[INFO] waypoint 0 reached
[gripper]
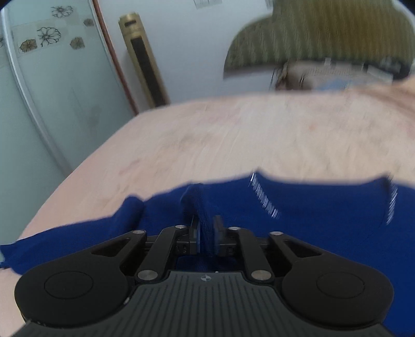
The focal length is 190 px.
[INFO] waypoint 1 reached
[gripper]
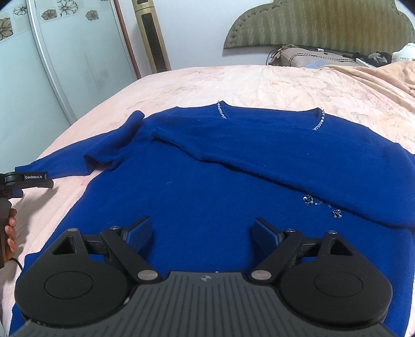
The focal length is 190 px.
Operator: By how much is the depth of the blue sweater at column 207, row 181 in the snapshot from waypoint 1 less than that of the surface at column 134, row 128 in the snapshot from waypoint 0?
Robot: 33.6 centimeters.
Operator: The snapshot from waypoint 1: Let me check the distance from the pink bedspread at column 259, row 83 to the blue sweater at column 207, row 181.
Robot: About 34.1 centimeters.
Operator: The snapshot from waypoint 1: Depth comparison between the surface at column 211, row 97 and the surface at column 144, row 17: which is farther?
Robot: The surface at column 144, row 17.
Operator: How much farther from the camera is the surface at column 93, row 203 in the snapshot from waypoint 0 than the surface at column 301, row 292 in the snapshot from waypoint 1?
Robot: 25.7 centimeters.
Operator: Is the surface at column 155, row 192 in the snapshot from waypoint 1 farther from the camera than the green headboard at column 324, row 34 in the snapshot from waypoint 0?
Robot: No.
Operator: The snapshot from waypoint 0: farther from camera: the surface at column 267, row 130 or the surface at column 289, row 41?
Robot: The surface at column 289, row 41.
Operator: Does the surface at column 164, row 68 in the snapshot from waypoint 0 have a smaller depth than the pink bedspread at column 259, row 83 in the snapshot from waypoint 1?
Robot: No.
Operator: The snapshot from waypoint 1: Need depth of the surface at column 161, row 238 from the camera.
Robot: About 17.3 centimeters.
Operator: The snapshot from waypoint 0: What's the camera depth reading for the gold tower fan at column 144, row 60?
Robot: About 91.9 centimeters.
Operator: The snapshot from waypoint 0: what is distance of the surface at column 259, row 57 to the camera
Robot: About 102.0 centimeters.
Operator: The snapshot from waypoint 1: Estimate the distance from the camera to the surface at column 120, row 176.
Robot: About 25.3 centimeters.
